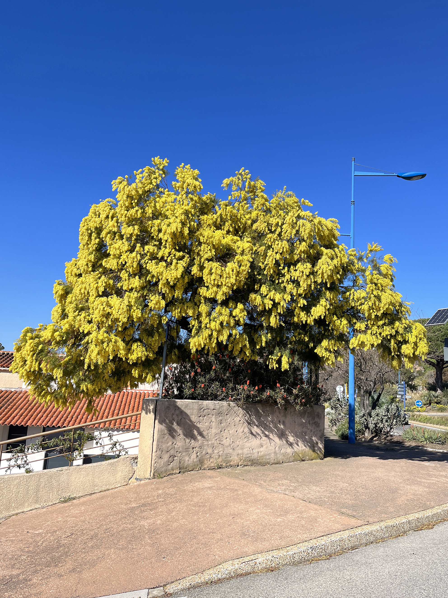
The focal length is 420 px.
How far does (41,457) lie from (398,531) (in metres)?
18.6

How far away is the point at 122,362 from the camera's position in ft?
29.5

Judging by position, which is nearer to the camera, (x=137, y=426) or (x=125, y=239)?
(x=125, y=239)

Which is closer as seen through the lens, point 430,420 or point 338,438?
point 338,438

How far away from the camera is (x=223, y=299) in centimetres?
843

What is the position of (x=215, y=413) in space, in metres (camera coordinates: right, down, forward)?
(-0.17, 2.29, 8.49)

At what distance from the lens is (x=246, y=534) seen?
5.04 meters

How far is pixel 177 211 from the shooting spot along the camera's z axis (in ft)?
28.2

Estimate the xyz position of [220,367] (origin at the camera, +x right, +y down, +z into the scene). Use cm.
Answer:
(-7, 145, 903)

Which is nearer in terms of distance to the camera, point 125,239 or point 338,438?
point 125,239

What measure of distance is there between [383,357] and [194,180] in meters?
5.67

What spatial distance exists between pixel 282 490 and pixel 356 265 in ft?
16.6

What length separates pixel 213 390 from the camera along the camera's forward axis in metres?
8.78

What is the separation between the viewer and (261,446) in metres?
8.98

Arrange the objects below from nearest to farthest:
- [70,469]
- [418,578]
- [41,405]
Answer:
1. [418,578]
2. [70,469]
3. [41,405]

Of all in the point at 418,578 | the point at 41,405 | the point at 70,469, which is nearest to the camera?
the point at 418,578

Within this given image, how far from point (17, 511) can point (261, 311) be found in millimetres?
5748

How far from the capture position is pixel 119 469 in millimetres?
7684

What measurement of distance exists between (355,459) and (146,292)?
20.9 feet

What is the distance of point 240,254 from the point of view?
8555 mm

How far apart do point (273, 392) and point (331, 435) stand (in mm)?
10584

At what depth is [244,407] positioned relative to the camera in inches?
349

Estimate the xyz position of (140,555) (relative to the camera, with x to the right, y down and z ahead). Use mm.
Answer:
(-928, 2840, 4684)
